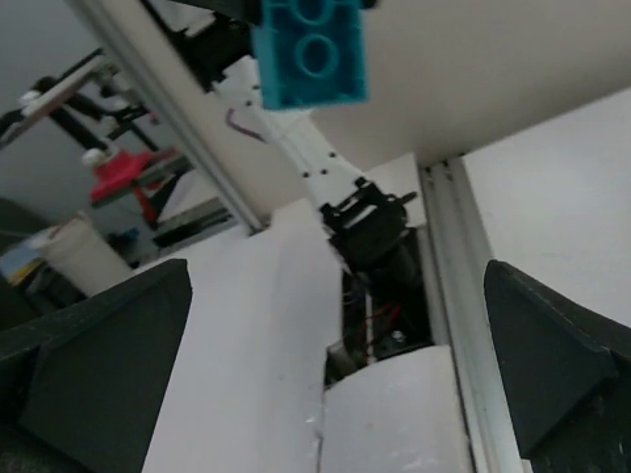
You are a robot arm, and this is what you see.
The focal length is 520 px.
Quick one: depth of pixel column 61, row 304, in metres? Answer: 2.730 metres.
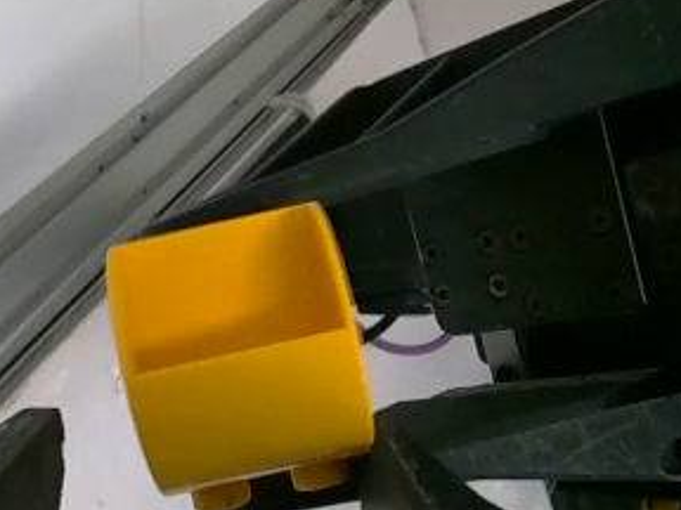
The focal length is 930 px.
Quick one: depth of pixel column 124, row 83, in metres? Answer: 0.491 metres.
